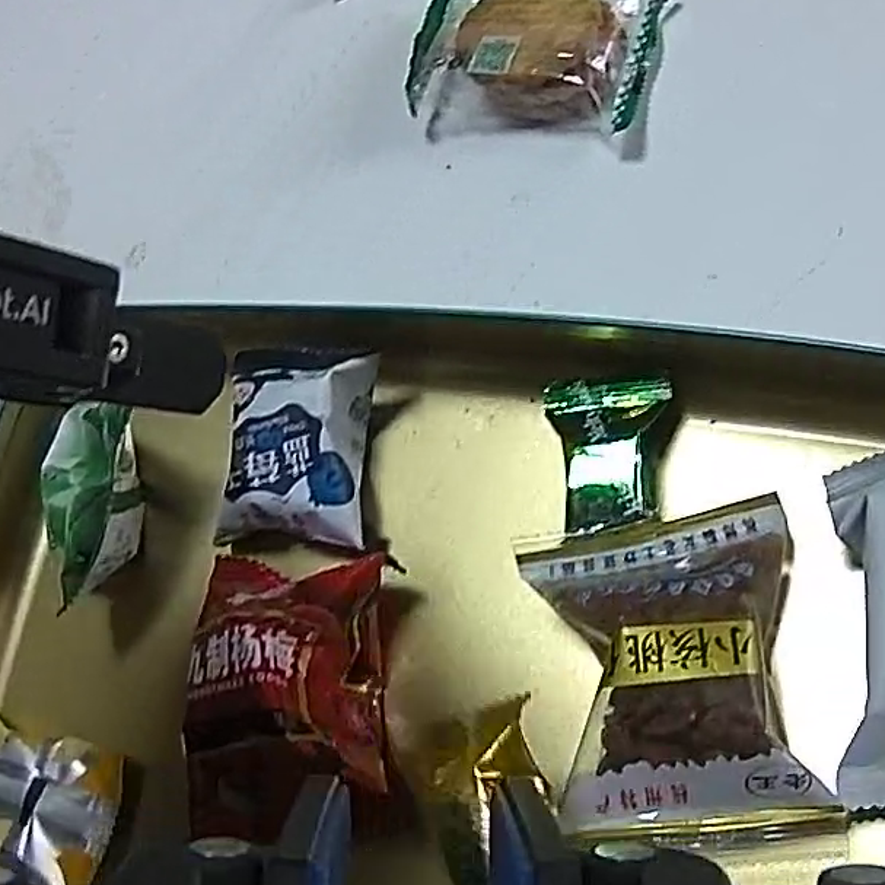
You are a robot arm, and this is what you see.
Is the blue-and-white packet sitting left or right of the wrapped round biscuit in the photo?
Left.

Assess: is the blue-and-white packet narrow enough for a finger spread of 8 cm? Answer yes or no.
Yes.

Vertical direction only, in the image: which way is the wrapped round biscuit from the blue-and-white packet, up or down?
Up.

